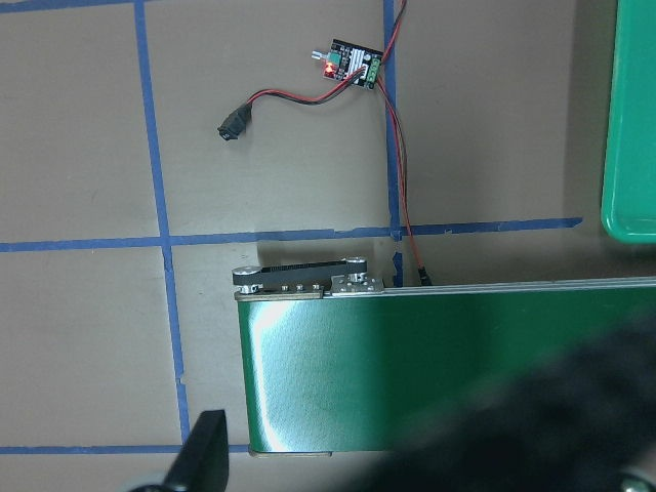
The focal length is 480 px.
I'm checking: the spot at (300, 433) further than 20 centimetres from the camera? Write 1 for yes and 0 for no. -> 1
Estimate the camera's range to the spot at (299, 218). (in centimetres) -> 48.8 centimetres.
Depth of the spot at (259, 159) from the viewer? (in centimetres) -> 48.0 centimetres.
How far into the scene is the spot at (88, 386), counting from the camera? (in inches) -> 21.0 inches.
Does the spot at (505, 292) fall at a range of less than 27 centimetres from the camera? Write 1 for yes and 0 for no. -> 0
